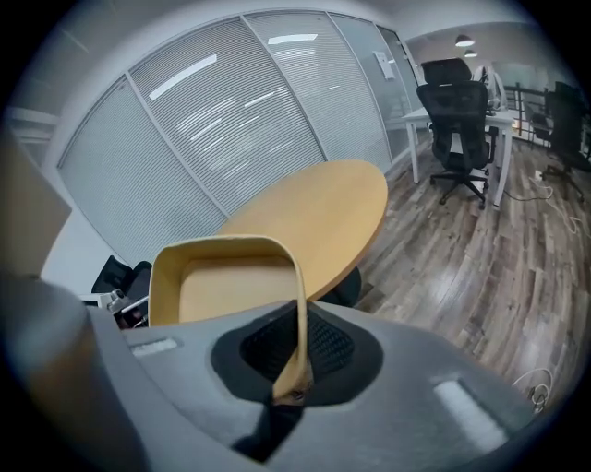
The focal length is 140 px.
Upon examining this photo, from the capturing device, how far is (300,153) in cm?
127.0

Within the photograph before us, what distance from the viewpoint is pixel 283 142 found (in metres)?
1.160

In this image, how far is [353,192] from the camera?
0.436m

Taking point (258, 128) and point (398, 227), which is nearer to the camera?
point (258, 128)

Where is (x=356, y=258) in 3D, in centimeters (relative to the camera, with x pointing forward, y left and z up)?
(26.1, -11.7, -4.8)

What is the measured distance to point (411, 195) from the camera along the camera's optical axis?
1.298m

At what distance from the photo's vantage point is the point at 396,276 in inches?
34.06

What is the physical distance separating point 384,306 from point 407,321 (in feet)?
0.575

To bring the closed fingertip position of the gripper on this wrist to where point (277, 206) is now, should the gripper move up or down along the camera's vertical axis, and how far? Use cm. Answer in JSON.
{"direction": "up", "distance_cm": 18.6}

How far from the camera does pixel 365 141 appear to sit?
153.0cm

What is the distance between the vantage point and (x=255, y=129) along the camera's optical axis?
3.340ft

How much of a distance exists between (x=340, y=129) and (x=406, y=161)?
4.631ft

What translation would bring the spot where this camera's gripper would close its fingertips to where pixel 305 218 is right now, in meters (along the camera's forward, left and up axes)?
(0.351, -0.033, 0.103)

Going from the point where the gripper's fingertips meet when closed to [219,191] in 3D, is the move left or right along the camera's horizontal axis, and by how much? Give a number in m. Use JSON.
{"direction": "left", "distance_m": 0.663}

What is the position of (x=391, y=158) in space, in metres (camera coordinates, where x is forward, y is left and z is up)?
(1.865, -1.546, 1.246)

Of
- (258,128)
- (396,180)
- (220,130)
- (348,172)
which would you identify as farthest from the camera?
(396,180)

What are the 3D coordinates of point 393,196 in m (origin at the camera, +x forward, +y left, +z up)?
(1.432, -1.138, 0.441)

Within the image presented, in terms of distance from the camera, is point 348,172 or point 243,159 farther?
point 243,159

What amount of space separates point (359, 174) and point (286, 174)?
92.9 centimetres

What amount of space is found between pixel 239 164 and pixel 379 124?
1.980 metres

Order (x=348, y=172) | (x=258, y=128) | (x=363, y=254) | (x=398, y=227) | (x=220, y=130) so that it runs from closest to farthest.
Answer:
(x=363, y=254) < (x=348, y=172) < (x=220, y=130) < (x=258, y=128) < (x=398, y=227)

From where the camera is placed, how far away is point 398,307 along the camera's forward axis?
718 mm

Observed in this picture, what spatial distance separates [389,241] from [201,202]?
1649 millimetres

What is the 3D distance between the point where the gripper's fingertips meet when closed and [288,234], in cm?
33.7

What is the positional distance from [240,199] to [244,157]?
1.227 feet

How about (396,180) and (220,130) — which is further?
(396,180)

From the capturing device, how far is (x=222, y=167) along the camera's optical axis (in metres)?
1.024
